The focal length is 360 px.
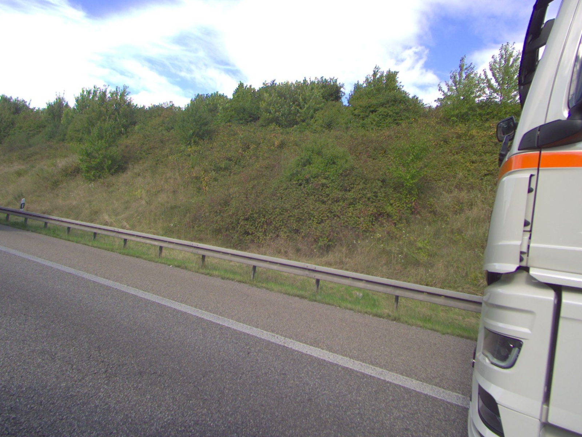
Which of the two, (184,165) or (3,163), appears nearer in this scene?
(184,165)

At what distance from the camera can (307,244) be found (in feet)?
44.2

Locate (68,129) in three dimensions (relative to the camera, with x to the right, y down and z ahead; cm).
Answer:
(-2831, -1091, 4593)

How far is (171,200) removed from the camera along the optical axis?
20770 millimetres

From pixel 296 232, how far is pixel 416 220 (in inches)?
186

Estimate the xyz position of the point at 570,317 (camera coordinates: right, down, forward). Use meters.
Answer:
(1.42, 0.48, 1.82)

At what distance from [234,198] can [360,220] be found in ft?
19.9

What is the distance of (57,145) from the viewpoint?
43428 mm

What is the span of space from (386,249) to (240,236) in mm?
5907

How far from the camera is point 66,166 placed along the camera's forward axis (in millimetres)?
30471

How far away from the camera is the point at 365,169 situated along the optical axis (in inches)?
585

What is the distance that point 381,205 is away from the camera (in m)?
14.1

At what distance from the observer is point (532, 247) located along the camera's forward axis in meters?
1.89

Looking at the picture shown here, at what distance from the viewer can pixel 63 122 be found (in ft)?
154

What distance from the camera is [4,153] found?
43623 mm

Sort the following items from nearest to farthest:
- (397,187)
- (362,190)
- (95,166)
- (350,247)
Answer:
(350,247) < (362,190) < (397,187) < (95,166)

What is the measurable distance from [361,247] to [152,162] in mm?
20390

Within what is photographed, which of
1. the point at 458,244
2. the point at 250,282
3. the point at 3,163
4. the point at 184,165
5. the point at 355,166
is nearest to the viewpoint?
the point at 250,282

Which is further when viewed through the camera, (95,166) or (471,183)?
(95,166)

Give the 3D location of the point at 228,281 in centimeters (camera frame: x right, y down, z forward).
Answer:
(-162, 156, 920)

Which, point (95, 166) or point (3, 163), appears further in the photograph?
point (3, 163)

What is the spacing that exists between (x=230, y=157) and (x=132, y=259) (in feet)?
44.2

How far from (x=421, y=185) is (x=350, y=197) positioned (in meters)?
3.05
